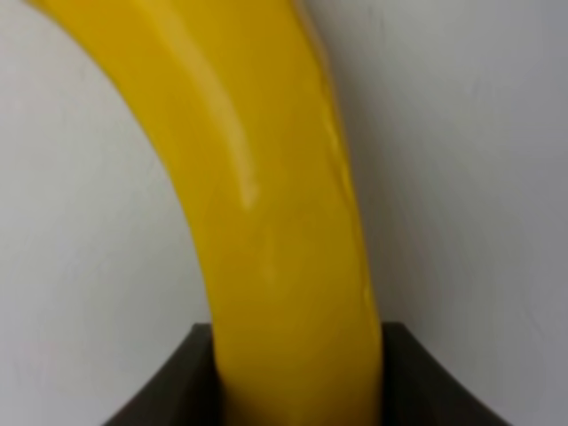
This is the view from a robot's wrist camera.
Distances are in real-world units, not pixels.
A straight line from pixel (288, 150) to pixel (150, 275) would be 5.8 centimeters long.
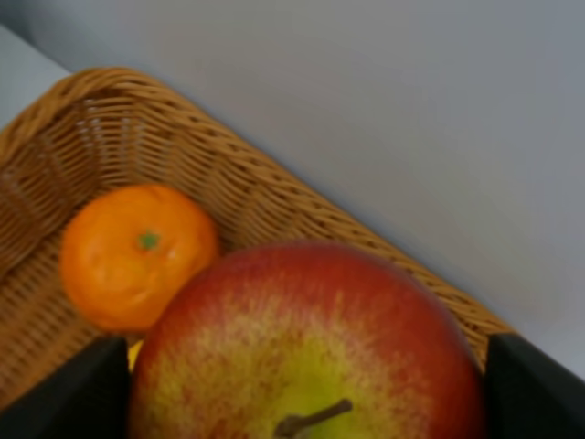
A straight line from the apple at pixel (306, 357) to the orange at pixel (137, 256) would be 16.6 centimeters long.
